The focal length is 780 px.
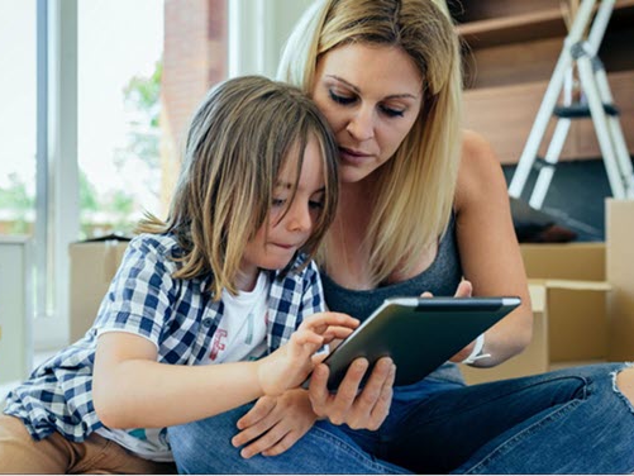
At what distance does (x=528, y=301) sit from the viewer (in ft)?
3.69

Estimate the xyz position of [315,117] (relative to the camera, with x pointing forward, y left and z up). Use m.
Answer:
(0.91, 0.00, 0.14)

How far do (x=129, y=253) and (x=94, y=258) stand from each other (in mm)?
648

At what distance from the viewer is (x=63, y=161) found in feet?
6.96

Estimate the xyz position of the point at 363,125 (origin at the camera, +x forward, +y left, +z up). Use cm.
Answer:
(96, -6, 14)

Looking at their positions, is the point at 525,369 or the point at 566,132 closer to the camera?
the point at 525,369

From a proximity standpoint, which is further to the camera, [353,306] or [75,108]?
[75,108]

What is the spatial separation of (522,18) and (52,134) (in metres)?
1.64

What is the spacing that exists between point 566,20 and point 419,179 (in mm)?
1830

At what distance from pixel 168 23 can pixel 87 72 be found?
417 mm

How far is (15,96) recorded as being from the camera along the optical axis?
2.09 metres

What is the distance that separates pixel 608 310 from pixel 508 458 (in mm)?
1210

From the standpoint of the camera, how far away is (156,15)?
2.45m

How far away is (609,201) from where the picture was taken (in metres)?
1.93

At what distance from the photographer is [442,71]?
1.03m

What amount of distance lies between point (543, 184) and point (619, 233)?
0.77 m

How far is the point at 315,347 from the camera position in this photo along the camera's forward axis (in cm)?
69

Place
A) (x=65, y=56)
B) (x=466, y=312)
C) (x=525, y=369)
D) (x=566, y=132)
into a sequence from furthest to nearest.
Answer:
1. (x=566, y=132)
2. (x=65, y=56)
3. (x=525, y=369)
4. (x=466, y=312)

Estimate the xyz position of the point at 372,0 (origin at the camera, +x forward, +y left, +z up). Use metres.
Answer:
(1.02, -0.07, 0.31)

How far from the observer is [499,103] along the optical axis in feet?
9.17

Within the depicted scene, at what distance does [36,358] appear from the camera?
6.41 feet

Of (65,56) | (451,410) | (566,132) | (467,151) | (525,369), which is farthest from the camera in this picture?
(566,132)

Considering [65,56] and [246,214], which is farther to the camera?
[65,56]
